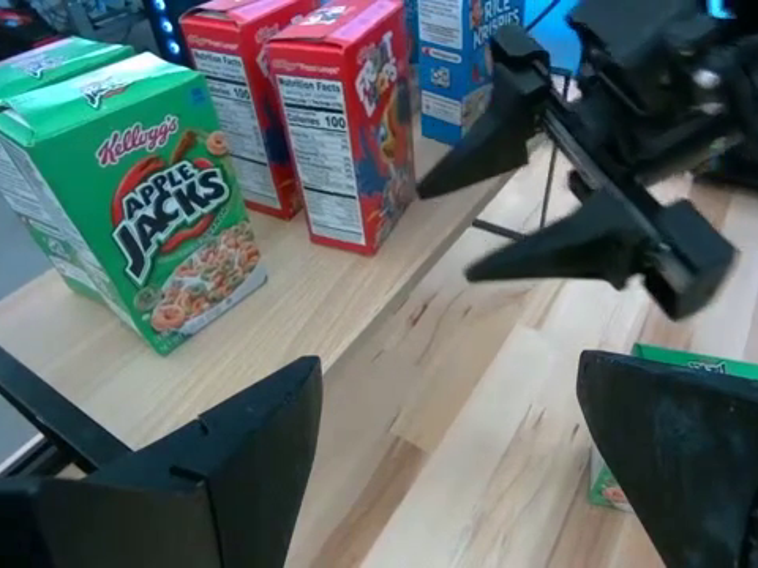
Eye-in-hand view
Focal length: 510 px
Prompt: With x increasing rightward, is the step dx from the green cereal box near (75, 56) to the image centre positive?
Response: Yes.

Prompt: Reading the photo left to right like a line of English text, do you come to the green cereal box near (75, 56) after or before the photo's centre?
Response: Before.

